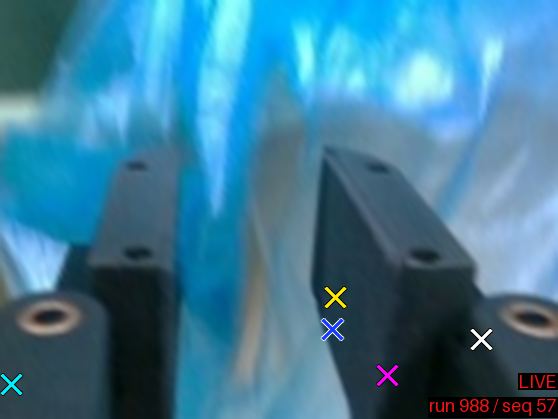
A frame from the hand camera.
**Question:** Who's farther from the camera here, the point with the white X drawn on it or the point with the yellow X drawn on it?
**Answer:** the point with the yellow X drawn on it

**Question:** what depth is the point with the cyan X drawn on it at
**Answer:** approx. 5.9 centimetres

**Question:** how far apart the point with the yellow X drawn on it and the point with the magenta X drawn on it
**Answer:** approx. 1.8 centimetres

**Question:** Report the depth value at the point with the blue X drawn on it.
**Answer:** approx. 10.0 centimetres

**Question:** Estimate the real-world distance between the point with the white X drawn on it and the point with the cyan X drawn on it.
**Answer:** approx. 4.5 centimetres

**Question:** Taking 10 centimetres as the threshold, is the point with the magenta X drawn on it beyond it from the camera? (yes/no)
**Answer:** no

